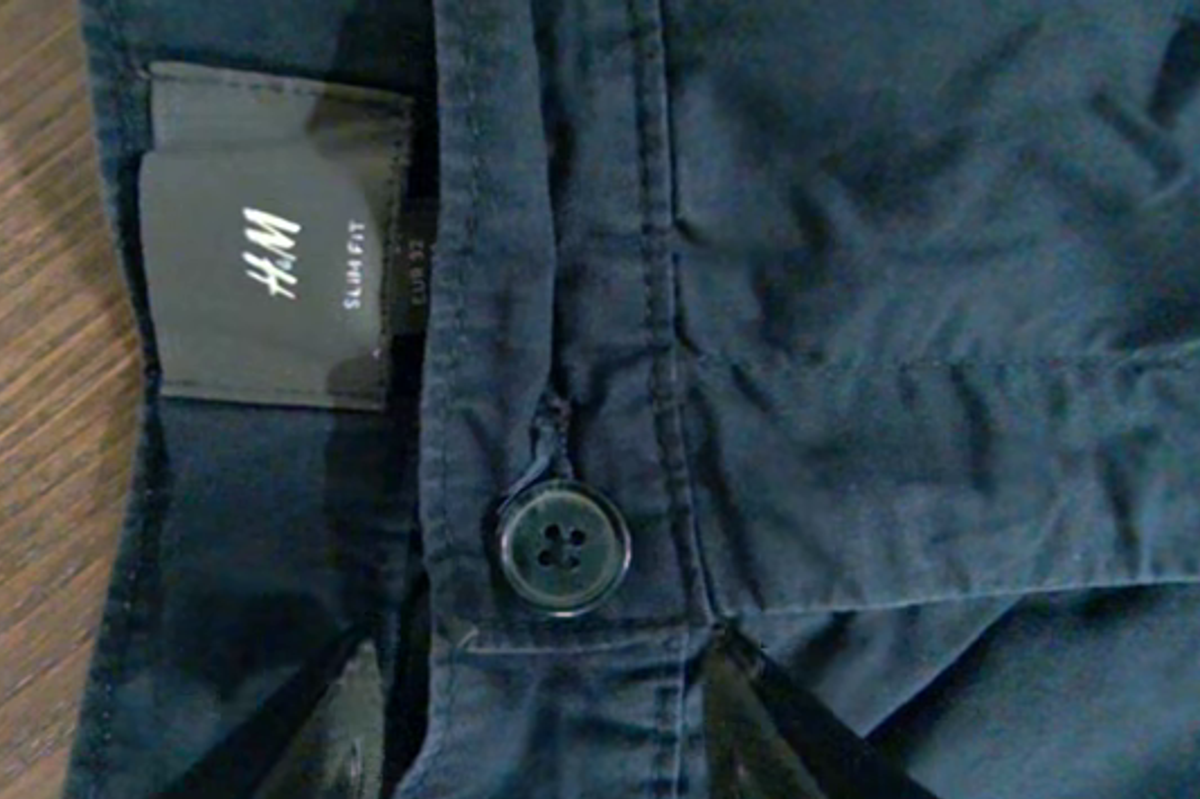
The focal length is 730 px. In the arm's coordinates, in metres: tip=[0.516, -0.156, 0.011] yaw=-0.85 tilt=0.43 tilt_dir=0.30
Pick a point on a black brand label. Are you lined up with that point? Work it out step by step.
Black brand label: pixel (271, 266)
Spot straight below the gripper: (534, 651)
Gap right in the picture ≈ -0.034 m
Gap up in the picture ≈ 0.051 m
Picture right, in the arm's axes = (cos(yaw), sin(yaw)) = (cos(-0.85), sin(-0.85)) = (0.660, -0.751)
Picture up, in the arm's axes = (-sin(yaw), cos(yaw)) = (0.751, 0.660)
Move = gap right × picture right + gap up × picture up = -0.034 × (0.660, -0.751) + 0.051 × (0.751, 0.660) = (0.016, 0.059) m
Goal = tip + move = (0.516, -0.156) + (0.016, 0.059) = (0.532, -0.097) m
Length of the move = √(0.016² + 0.059²) = 0.061 m
Lined up (within 0.02 m)? 0.061 ≥ 0.02, so no
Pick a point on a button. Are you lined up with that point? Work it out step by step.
Button: pixel (561, 550)
Spot straight below the gripper: (534, 651)
Gap right in the picture ≈ 0.003 m
Gap up in the picture ≈ 0.014 m
Picture right, in the arm's axes = (cos(yaw), sin(yaw)) = (cos(-0.85), sin(-0.85)) = (0.660, -0.751)
Picture up, in the arm's axes = (-sin(yaw), cos(yaw)) = (0.751, 0.660)
Move = gap right × picture right + gap up × picture up = 0.003 × (0.660, -0.751) + 0.014 × (0.751, 0.660) = (0.012, 0.007) m
Goal = tip + move = (0.516, -0.156) + (0.012, 0.007) = (0.528, -0.149) m
Length of the move = √(0.012² + 0.007²) = 0.014 m
Lined up (within 0.02 m)? 0.014 < 0.02, so yes
